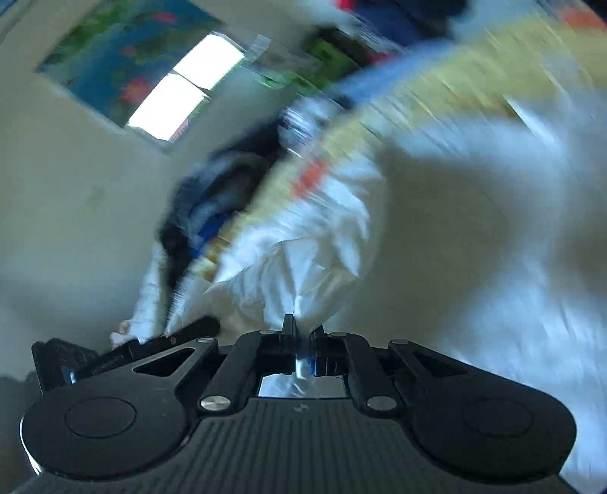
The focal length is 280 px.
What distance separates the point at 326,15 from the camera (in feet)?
5.59

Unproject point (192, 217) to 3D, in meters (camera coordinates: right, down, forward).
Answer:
(-0.292, -0.103, 0.724)

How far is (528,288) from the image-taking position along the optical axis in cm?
13.1

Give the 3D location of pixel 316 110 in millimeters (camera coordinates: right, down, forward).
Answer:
(40, -357, 630)

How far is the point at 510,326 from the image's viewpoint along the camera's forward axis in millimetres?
130

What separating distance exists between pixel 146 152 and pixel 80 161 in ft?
1.81

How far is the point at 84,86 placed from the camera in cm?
138.5

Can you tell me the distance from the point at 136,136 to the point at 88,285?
1191mm

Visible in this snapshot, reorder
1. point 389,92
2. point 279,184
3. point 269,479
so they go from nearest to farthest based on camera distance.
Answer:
1. point 269,479
2. point 389,92
3. point 279,184

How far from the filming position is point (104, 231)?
174.1 centimetres

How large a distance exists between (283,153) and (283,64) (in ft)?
4.47

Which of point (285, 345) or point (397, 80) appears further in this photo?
point (397, 80)

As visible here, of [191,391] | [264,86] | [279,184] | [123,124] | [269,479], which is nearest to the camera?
[269,479]

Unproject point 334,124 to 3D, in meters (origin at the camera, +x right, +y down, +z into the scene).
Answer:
(0.080, -0.304, 0.603)

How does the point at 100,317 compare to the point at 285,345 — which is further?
the point at 100,317

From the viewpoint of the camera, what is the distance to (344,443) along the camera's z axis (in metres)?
0.04

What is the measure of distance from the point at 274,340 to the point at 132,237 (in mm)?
2149

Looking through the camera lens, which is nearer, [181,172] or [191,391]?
[191,391]

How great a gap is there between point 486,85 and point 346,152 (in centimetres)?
25.5

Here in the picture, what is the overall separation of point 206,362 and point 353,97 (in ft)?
2.23

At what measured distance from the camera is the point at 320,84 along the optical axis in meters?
1.70

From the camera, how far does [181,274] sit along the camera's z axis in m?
0.96

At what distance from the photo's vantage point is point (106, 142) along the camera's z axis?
1607 mm
